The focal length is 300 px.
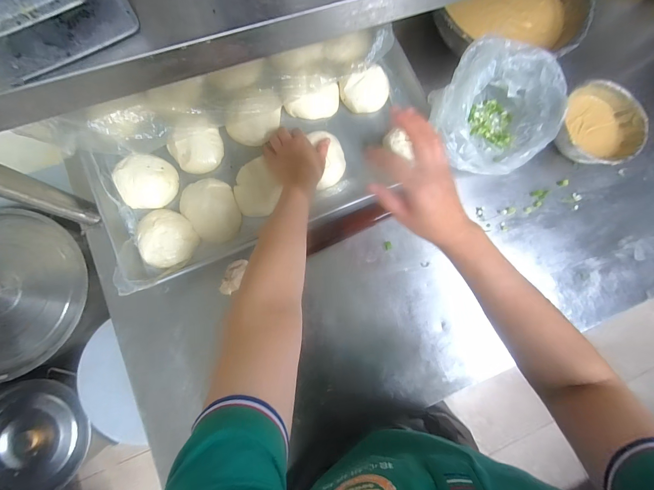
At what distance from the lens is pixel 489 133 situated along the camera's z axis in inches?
24.29

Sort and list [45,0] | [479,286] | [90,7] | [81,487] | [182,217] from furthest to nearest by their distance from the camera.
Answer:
[81,487]
[182,217]
[479,286]
[90,7]
[45,0]

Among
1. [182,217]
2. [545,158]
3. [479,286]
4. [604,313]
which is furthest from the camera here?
[545,158]

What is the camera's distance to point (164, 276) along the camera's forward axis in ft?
1.544

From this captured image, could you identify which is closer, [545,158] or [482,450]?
[545,158]

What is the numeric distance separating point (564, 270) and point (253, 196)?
24.12 inches

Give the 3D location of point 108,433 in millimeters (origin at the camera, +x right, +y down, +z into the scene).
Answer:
(-663, 573, 915)

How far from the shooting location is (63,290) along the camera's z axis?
87.6cm

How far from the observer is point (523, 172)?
61.1 cm

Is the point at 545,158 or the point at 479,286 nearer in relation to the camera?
the point at 479,286

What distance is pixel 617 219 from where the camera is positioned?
61.7 centimetres

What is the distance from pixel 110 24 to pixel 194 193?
285 mm

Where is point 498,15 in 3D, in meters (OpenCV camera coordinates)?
(0.362, -0.486, 0.637)

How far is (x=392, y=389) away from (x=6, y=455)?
111.8cm

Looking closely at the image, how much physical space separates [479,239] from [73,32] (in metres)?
0.427

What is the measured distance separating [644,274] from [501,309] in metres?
0.503

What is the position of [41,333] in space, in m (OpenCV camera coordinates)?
(-0.813, 0.253, 0.857)

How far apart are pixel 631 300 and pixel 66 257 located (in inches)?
55.03

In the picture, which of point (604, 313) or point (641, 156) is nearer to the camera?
point (604, 313)

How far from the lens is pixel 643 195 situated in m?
0.626

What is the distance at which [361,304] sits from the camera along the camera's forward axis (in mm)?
546

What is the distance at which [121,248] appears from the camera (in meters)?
0.483

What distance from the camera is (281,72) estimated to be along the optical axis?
1.870 ft
